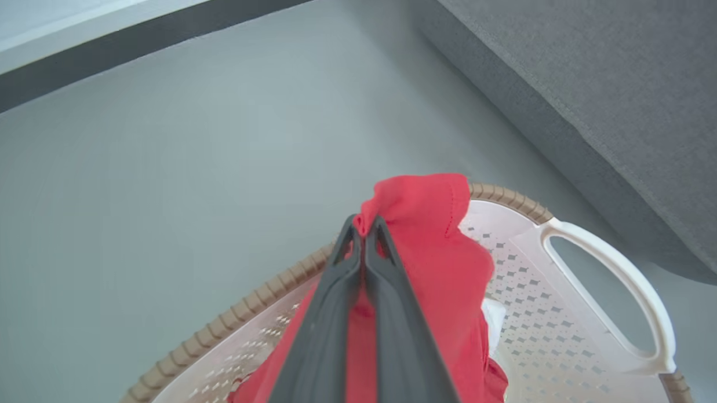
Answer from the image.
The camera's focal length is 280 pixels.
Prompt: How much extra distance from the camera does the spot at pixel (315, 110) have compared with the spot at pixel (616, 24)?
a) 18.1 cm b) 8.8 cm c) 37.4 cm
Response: a

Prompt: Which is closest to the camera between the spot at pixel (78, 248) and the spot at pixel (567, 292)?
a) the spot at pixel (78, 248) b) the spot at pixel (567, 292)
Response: b

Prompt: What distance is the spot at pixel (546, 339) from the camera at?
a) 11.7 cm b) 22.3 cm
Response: b

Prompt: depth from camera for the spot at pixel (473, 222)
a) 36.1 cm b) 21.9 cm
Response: b

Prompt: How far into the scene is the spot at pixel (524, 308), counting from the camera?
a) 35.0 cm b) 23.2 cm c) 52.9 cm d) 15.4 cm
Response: b

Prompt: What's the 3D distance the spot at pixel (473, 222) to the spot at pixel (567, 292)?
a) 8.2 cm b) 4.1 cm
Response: a

